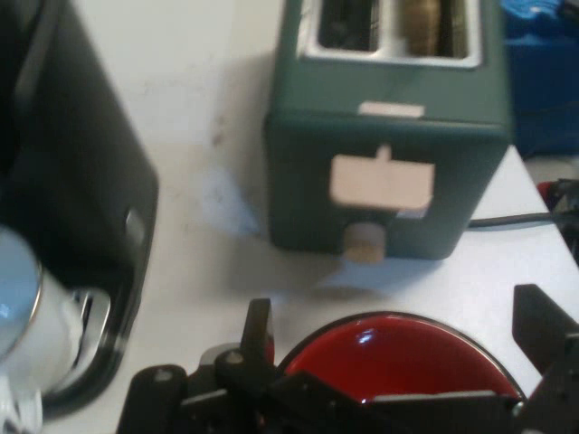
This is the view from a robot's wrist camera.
Query: What's the camera's distance to the spot at pixel <410, 89>? Measure in cm.
Result: The spot at pixel <410, 89> has a depth from the camera of 28.6 cm.
Query: Please tell me whether the spot at pixel <193, 115> or the spot at pixel <374, 346> is farther from the camera.
Result: Of the spot at pixel <193, 115> and the spot at pixel <374, 346>, the more remote from the camera is the spot at pixel <193, 115>.
Query: What is the direct line distance between the spot at pixel <24, 404> and the spot at pixel <430, 58>? Measure in cm.
Result: Measured point to point, the spot at pixel <24, 404> and the spot at pixel <430, 58> are 28.6 cm apart.
